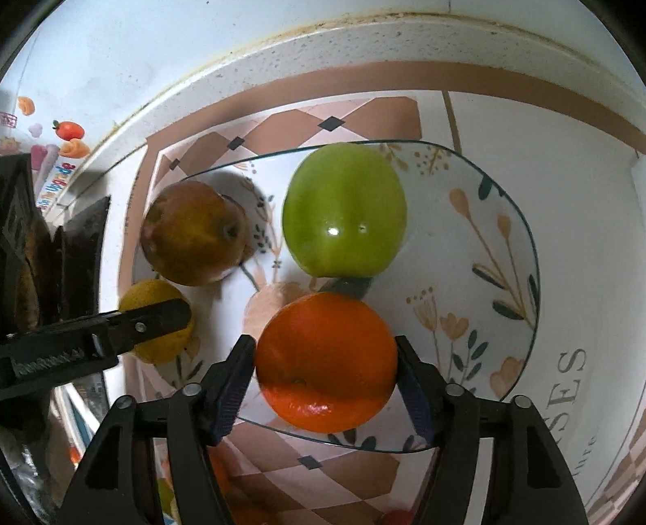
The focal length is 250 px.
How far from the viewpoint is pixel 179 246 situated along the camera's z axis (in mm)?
111

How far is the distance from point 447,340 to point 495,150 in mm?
121

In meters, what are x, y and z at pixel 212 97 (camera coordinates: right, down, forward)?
(-0.108, -0.164, 0.192)

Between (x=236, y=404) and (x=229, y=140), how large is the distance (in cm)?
19.9

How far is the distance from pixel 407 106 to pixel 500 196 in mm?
94

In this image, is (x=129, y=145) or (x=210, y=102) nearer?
(x=210, y=102)

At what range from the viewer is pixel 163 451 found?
0.187 metres

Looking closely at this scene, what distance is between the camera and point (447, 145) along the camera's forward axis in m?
0.132

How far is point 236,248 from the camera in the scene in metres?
0.133

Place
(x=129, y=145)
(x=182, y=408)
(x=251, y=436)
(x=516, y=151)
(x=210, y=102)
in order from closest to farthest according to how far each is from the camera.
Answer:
(x=182, y=408)
(x=516, y=151)
(x=251, y=436)
(x=210, y=102)
(x=129, y=145)

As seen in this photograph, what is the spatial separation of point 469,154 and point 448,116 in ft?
0.106

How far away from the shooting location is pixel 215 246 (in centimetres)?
11.9

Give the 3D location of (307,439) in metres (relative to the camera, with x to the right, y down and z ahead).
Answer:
(-0.009, 0.095, 0.111)

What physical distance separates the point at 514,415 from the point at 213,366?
0.363ft

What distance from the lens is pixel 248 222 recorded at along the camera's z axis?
0.524 ft

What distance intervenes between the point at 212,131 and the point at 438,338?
24.6cm

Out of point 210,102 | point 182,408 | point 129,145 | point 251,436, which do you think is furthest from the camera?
point 129,145

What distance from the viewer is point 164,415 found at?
0.191 feet

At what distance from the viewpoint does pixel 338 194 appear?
0.087 metres

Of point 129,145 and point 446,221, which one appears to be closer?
point 446,221

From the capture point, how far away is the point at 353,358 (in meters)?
0.084

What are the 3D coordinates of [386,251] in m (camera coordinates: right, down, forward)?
(0.024, -0.004, 0.093)
